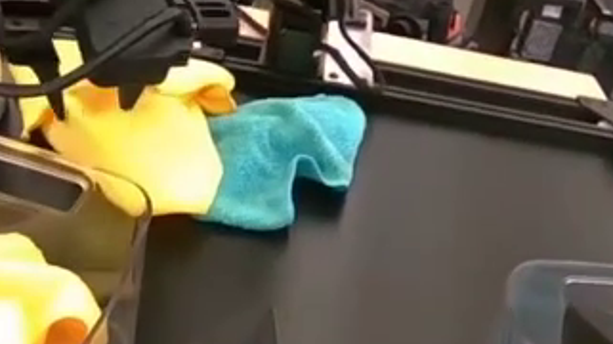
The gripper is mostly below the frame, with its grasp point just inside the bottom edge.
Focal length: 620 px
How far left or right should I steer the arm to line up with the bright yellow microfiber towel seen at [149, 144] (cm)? 16.4 cm left, approximately.
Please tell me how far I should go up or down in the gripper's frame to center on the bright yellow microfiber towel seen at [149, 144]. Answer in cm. Go 4.5 cm down.
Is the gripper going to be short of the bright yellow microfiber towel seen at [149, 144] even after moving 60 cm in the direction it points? no
